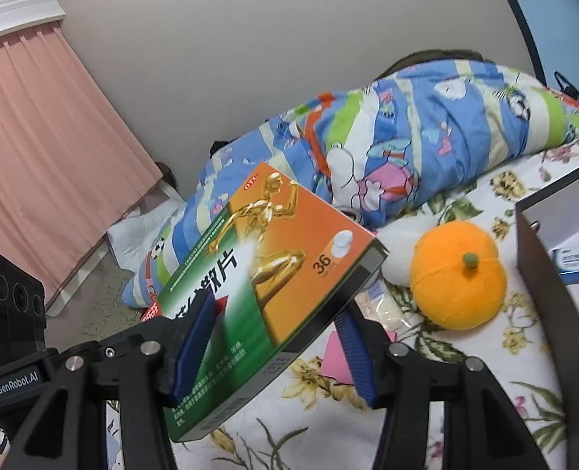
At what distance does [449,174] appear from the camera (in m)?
0.438

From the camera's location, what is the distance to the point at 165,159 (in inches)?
60.03

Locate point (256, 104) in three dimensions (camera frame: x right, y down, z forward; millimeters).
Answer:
(-159, -643, 1211)

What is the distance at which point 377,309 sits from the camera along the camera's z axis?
0.379 m

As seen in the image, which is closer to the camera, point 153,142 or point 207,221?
point 207,221

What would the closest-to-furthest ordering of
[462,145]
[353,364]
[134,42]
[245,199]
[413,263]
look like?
[353,364], [245,199], [413,263], [462,145], [134,42]

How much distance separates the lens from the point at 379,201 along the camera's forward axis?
49.5 cm

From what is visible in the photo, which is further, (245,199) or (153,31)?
(153,31)

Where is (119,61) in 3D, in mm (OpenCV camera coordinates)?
(-1006, -1032, 1121)

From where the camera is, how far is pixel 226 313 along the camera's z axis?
11.3 cm

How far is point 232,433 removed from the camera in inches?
13.24

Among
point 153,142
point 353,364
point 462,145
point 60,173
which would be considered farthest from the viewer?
point 153,142

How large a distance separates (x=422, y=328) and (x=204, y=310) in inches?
12.66

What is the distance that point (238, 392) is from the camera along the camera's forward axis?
0.096 meters

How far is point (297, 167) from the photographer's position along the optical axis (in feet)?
2.229

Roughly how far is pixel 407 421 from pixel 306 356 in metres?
0.381

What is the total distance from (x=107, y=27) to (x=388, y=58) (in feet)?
5.234

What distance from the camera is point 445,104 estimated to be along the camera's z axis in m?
0.451

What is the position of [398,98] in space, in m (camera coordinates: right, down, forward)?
(0.275, -0.335, 0.569)

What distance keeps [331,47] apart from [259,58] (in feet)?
1.109

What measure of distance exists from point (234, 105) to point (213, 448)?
136.3 cm

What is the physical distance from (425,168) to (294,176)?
34.2 centimetres

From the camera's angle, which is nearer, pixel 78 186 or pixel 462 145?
pixel 462 145
